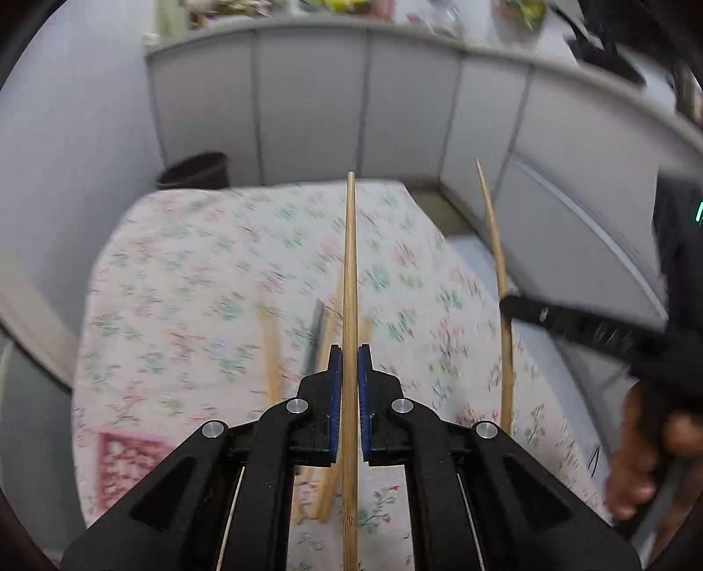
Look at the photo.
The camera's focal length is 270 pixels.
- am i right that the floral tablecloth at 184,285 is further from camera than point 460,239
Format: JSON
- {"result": false}
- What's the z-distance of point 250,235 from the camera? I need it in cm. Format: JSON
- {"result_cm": 42.3}
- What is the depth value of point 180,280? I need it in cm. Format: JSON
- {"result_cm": 34.7}
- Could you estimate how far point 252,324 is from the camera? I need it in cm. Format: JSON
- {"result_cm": 31.5}
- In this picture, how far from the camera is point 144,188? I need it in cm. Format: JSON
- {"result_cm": 66.8}
